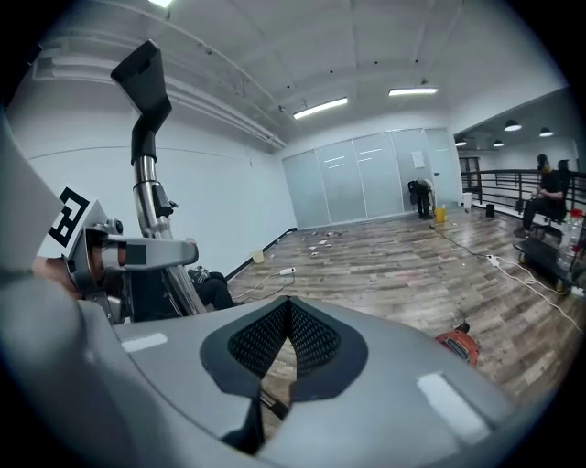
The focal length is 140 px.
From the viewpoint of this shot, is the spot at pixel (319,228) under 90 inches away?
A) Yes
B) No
B
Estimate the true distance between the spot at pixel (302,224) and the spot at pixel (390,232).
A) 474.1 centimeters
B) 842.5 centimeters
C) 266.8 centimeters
C
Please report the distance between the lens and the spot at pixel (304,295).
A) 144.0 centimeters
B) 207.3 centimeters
A
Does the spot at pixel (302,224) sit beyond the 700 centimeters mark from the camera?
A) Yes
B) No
B
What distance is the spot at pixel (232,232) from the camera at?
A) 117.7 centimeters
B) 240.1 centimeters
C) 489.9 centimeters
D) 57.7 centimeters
B
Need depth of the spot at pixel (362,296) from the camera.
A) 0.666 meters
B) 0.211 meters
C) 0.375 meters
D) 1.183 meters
D
